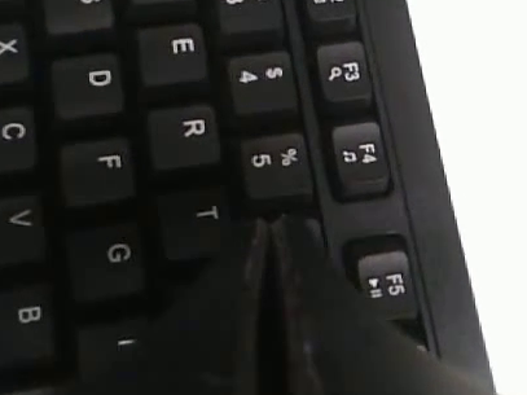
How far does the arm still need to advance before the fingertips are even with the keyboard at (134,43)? 1.6 inches
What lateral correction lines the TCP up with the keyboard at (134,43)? left: 1.2 inches
